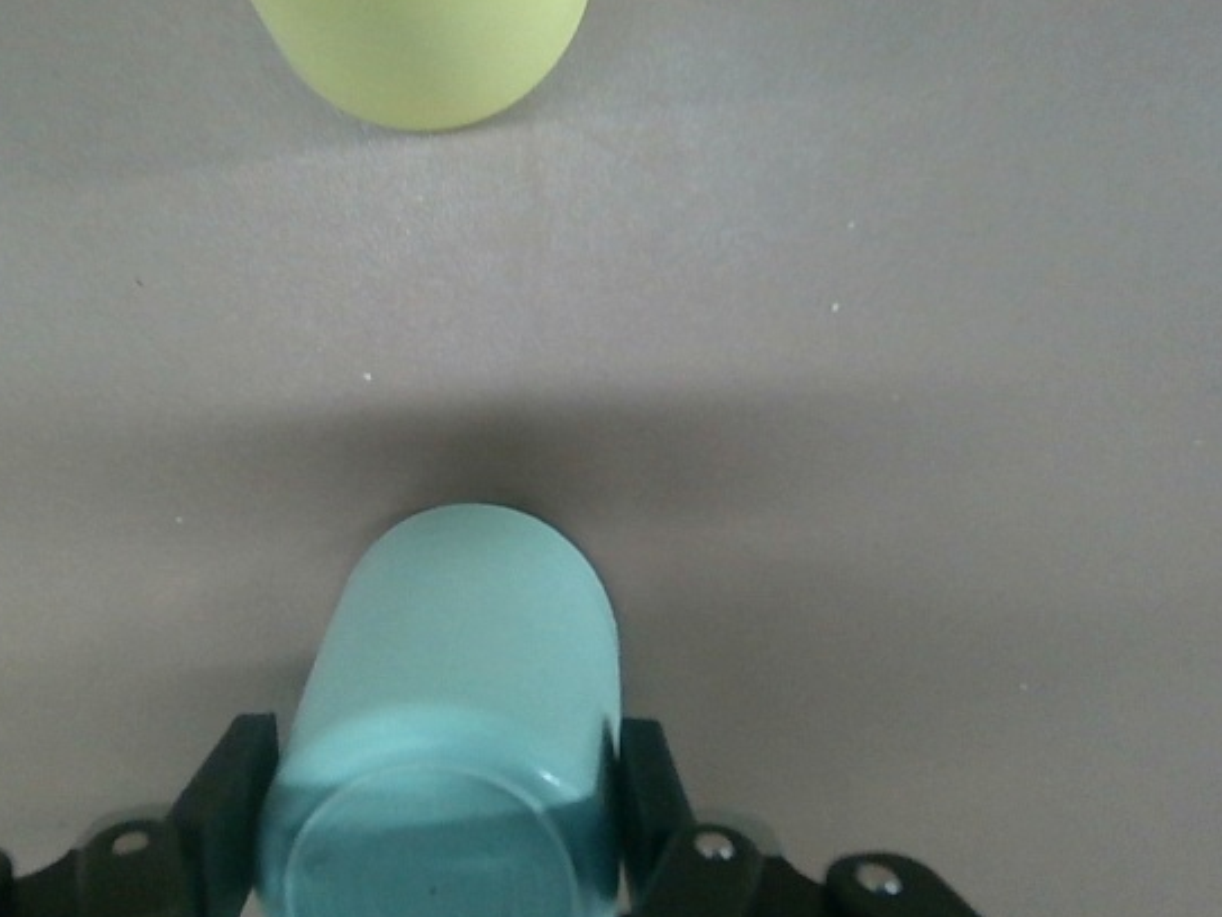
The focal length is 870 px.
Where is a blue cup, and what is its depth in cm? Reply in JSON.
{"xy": [439, 834], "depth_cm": 12.4}
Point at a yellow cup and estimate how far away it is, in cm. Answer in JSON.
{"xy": [418, 14], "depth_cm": 14.3}
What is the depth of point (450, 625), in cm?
15.3
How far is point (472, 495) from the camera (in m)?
0.209
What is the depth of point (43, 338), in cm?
20.7
